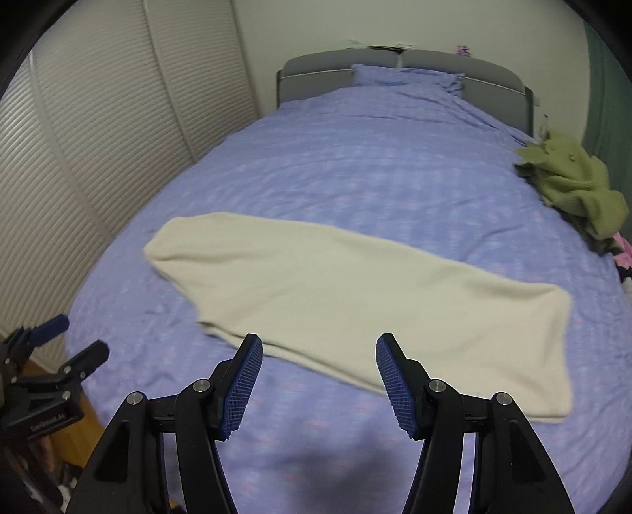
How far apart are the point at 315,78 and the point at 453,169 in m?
1.353

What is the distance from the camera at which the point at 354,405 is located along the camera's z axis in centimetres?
27.9

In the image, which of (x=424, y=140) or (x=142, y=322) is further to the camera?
(x=424, y=140)

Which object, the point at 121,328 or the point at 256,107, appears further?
the point at 256,107

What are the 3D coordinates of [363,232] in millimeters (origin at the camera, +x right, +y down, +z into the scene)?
(86, -75, 456)

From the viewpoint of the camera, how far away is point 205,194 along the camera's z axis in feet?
2.225

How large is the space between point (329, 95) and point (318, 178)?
93.3 centimetres

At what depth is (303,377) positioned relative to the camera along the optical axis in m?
0.311

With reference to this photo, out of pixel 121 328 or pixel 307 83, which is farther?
pixel 307 83

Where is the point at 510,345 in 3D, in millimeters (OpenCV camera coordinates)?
(289, 111, 270)

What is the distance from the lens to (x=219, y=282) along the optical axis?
428mm

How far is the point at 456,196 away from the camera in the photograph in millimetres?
496

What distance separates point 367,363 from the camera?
305 mm

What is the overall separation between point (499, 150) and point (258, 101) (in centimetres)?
211.3

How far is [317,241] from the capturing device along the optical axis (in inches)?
17.69

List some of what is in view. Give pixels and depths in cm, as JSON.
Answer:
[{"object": "purple-blue floral bedspread", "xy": [375, 170], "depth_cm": 59.6}]

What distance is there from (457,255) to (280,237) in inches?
13.34

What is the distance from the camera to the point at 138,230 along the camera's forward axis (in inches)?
26.16
